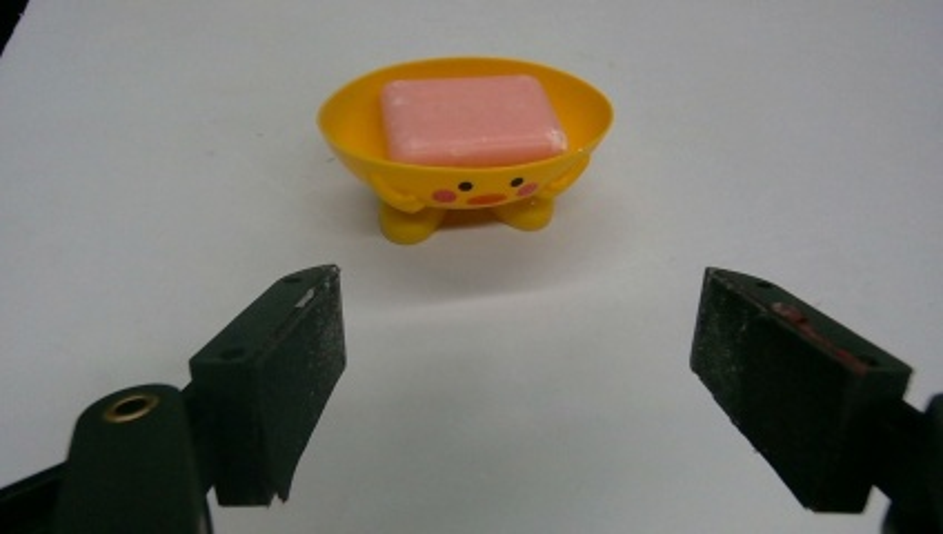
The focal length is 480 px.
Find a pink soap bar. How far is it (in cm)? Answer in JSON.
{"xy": [459, 121], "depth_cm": 20.3}
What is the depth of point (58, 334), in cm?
19.1
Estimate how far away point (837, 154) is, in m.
0.306
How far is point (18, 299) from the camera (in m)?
0.198
